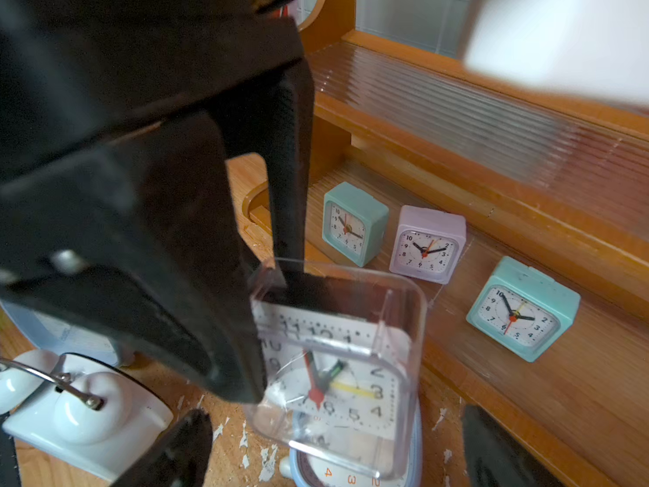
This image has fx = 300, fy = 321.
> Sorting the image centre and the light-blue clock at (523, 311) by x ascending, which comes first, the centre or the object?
the centre
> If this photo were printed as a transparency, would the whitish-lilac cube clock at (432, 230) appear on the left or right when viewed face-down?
left
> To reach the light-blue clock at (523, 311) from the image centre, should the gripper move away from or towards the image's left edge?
away from
